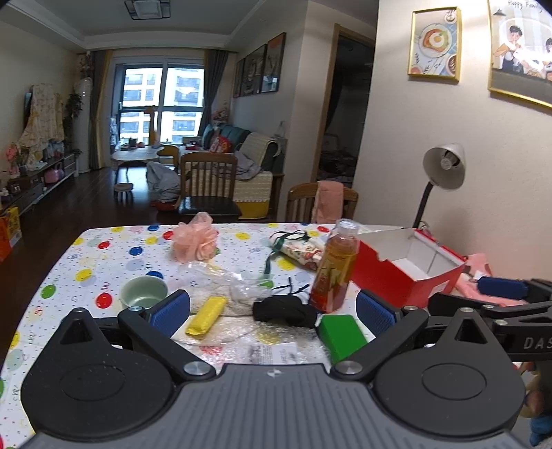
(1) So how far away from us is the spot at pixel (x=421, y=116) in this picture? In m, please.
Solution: 0.966 metres
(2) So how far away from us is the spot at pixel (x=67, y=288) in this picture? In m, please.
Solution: 0.419 metres
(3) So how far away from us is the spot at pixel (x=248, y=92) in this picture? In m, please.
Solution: 3.343 metres
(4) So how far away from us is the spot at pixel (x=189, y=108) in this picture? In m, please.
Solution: 4.417 metres
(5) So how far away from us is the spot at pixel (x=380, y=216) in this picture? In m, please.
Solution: 1.293 metres
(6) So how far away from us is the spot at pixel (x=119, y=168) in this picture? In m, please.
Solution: 2.991 metres
